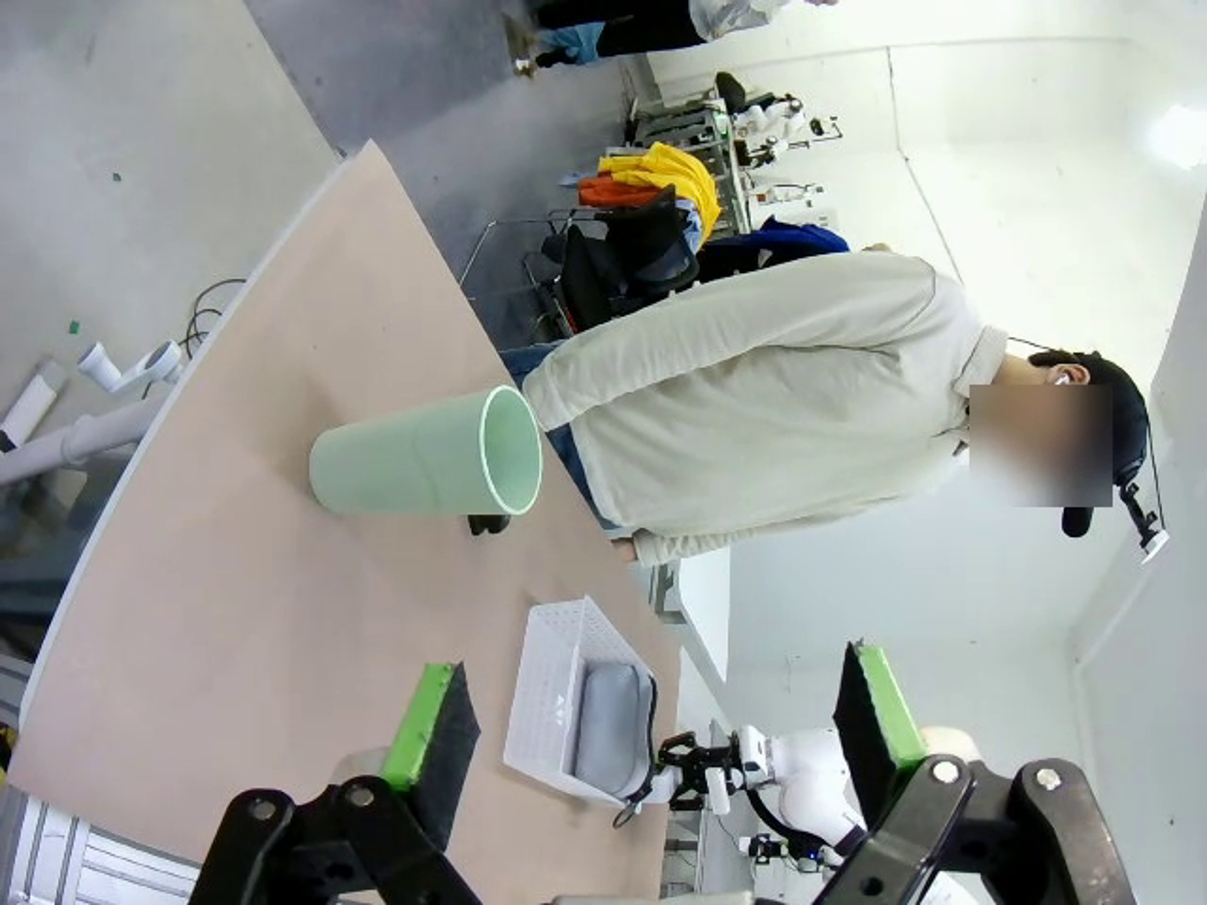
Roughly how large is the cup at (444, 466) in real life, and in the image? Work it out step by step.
Actual size ≈ 17.5 cm
Edges: (318, 499), (541, 442)
Size in the image = √((541 - 318)² + (499 - 442)²) = 230 px
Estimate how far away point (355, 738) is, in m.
0.489
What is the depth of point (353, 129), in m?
1.855
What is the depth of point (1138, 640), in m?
2.208
